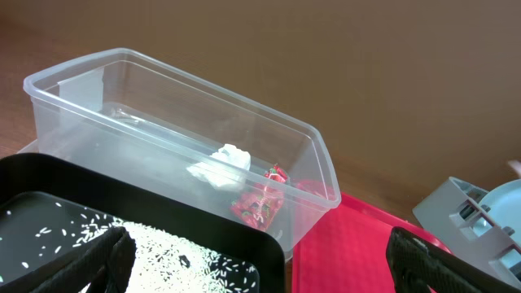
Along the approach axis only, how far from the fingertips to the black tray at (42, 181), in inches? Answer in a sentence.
To be level with the black tray at (42, 181), the gripper must still advance 5.6in.

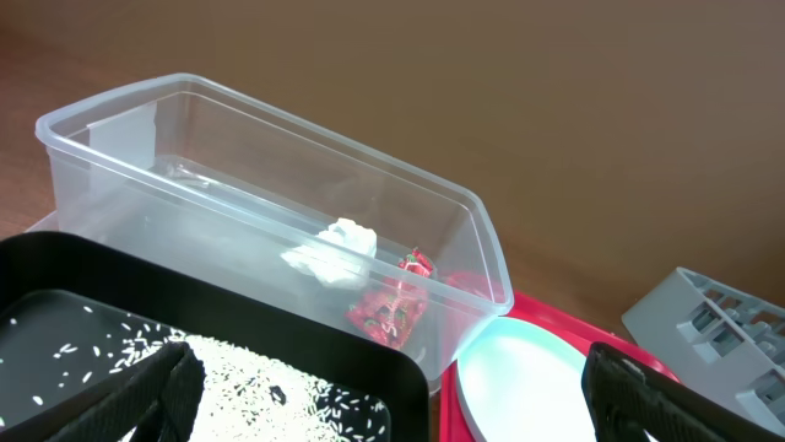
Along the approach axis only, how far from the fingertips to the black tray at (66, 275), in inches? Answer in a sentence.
To be level with the black tray at (66, 275), the gripper must still advance 5.6in.

